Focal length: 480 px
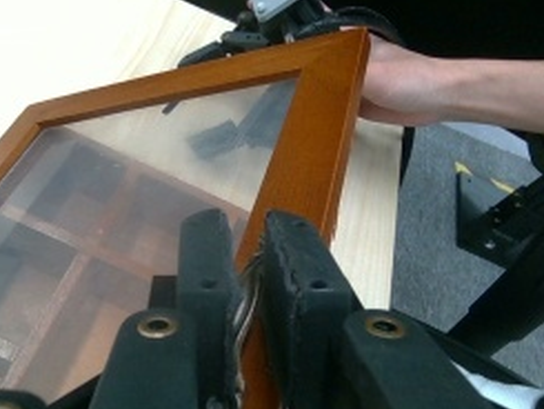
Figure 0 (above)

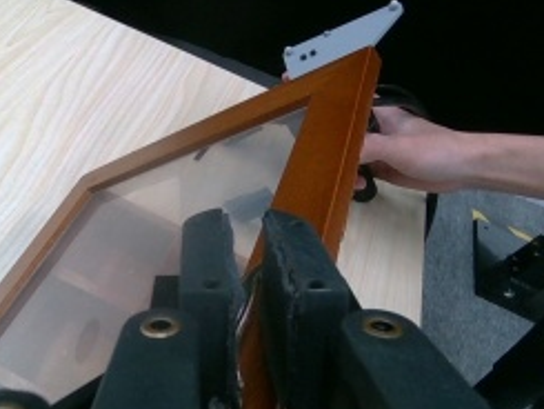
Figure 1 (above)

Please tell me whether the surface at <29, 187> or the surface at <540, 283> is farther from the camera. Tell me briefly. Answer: The surface at <540, 283> is the farther one.
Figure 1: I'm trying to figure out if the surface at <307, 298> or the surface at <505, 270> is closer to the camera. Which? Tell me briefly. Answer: The nearer one is the surface at <307, 298>.
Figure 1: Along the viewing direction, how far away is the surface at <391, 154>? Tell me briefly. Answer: I'd say 38.4 centimeters.
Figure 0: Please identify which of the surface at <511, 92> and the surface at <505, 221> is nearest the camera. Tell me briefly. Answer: Closer: the surface at <511, 92>
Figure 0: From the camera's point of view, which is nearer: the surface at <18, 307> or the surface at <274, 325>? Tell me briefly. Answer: Closer: the surface at <274, 325>
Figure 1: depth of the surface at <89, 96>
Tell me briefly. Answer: That's 42.7 centimeters.
